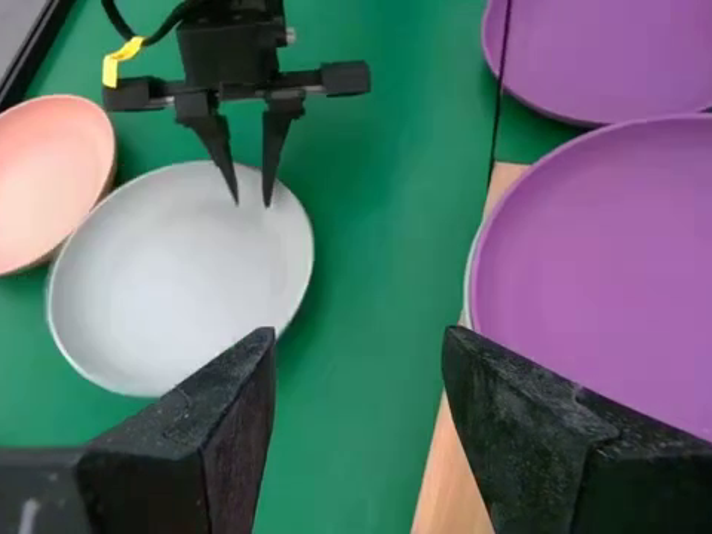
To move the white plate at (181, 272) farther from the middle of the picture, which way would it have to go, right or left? left
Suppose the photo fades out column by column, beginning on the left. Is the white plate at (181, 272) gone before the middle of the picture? yes
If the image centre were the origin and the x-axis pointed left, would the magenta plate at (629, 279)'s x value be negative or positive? negative
